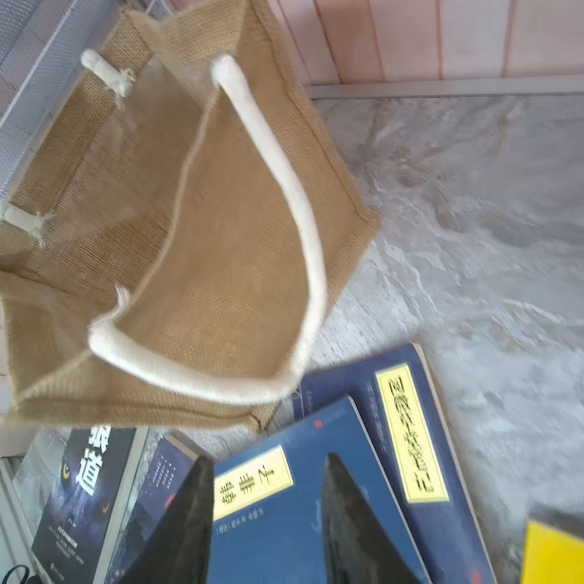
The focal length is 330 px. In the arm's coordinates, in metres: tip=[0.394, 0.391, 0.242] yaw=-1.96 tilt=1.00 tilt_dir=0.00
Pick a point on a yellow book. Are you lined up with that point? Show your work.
Yellow book: pixel (563, 560)
Spot straight below the gripper: (405, 460)
Error right in the image ≈ 0.084 m
Error up in the image ≈ -0.050 m
Image right, in the arm's axes = (cos(yaw), sin(yaw)) = (cos(-1.96), sin(-1.96)) = (-0.379, -0.925)
Image up, in the arm's axes = (-sin(yaw), cos(yaw)) = (0.925, -0.379)
Move = error right · image right + error up · image up = 0.084 · (-0.379, -0.925) + (-0.050) · (0.925, -0.379) = (-0.078, -0.059) m
New position = tip + move = (0.394, 0.391) + (-0.078, -0.059) = (0.316, 0.332) m
Length of the move = √((-0.078)² + (-0.059)²) = 0.098 m
Lined up (within 0.02 m)? 0.098 ≥ 0.02, so no
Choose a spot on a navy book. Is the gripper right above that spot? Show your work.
Navy book: pixel (388, 384)
Spot straight below the gripper: (405, 460)
Error right in the image ≈ -0.005 m
Error up in the image ≈ 0.055 m
Image right, in the arm's axes = (cos(yaw), sin(yaw)) = (cos(-1.96), sin(-1.96)) = (-0.379, -0.925)
Image up, in the arm's axes = (-sin(yaw), cos(yaw)) = (0.925, -0.379)
Move = error right · image right + error up · image up = -0.005 · (-0.379, -0.925) + 0.055 · (0.925, -0.379) = (0.053, -0.016) m
New position = tip + move = (0.394, 0.391) + (0.053, -0.016) = (0.447, 0.375) m
Length of the move = √(0.053² + (-0.016)²) = 0.055 m
Lined up (within 0.02 m)? 0.055 ≥ 0.02, so no
